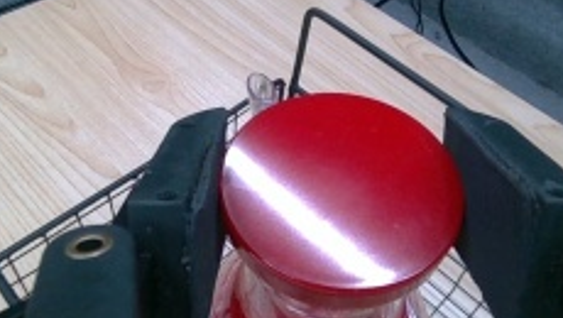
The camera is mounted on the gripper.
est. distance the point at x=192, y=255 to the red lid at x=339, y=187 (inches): 0.9
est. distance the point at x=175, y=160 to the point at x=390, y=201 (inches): 1.3
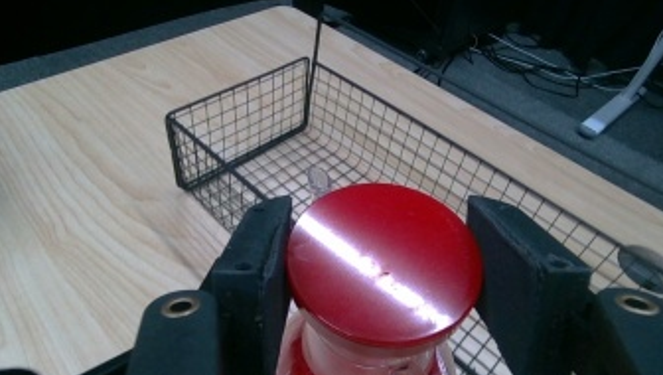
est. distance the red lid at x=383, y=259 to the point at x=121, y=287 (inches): 10.7
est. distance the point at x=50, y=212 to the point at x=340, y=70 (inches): 13.4
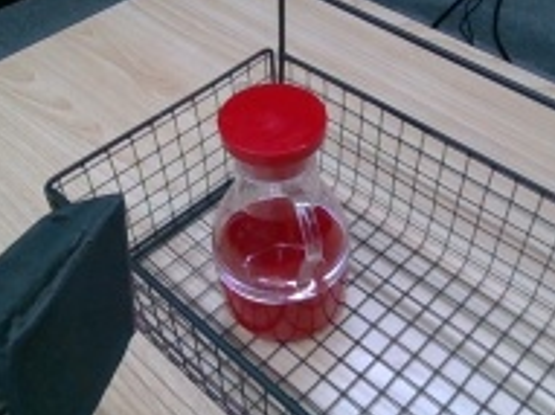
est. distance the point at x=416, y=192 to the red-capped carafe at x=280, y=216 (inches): 5.6
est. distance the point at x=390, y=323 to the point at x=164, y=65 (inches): 10.5
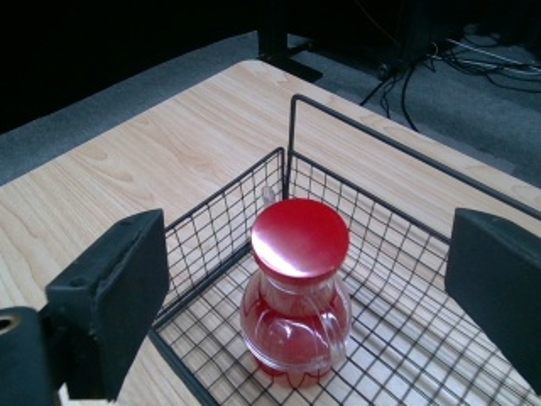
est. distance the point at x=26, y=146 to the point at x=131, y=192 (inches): 47.7
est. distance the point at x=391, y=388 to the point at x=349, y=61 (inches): 66.3
